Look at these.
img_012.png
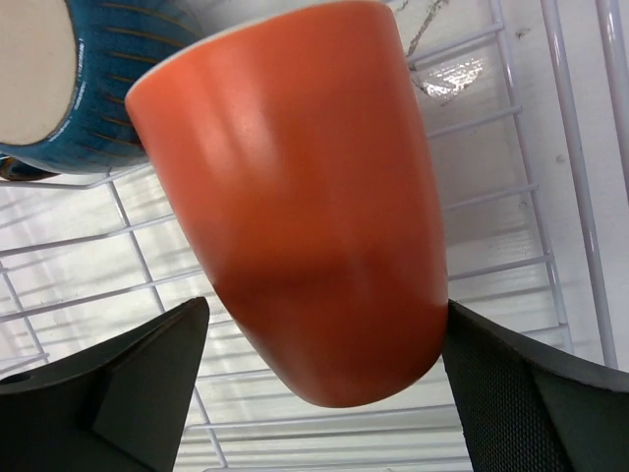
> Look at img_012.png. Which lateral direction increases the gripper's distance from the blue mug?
right
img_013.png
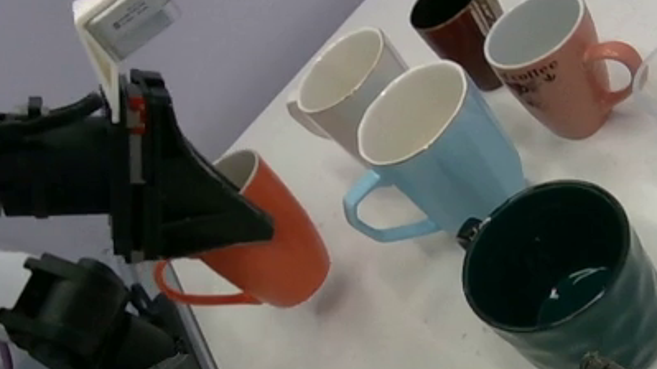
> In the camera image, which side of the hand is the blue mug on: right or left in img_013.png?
right
